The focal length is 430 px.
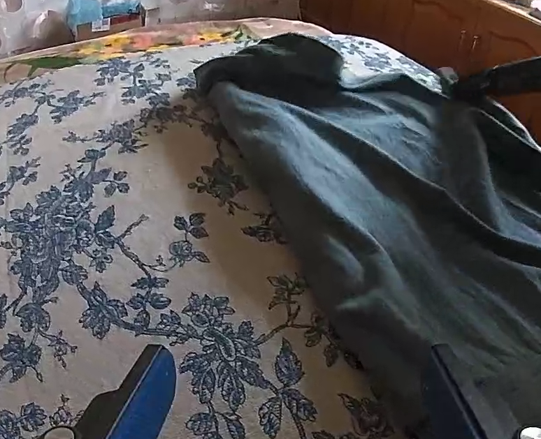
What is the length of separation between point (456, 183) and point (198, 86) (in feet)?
0.595

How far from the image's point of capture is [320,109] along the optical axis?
269 mm

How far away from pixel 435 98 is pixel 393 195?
0.123 m

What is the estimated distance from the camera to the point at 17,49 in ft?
5.087

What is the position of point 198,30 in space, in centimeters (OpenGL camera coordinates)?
(-22.0, 56.4, -119.2)

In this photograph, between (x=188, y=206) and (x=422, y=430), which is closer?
(x=422, y=430)

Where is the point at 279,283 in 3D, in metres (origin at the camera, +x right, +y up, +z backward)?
(0.004, -0.026, -0.177)

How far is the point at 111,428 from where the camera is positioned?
74mm

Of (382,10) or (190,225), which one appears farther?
(382,10)

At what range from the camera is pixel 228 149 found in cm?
25.2

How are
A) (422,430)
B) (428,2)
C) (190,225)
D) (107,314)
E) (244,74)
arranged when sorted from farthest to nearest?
(428,2) > (244,74) > (190,225) > (107,314) > (422,430)

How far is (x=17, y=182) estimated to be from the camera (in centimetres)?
22.1

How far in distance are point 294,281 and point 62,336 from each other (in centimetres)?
9.7

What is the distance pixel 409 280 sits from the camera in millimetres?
170

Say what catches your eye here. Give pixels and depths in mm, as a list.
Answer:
- flowered bedspread (42, 224): 195 mm
- wooden cabinet (420, 8): 1383 mm

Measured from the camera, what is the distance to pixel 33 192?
21.5 centimetres

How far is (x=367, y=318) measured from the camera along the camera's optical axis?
0.148m

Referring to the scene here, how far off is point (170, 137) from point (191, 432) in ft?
0.598
